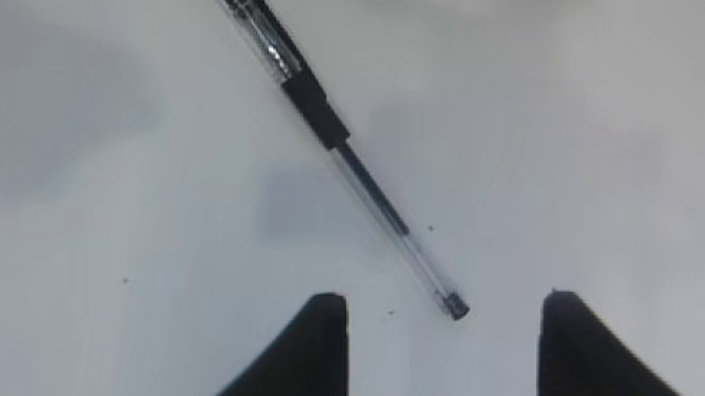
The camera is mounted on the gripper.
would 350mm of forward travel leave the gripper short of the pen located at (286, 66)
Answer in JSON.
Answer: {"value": false}
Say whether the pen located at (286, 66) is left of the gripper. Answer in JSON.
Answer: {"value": true}
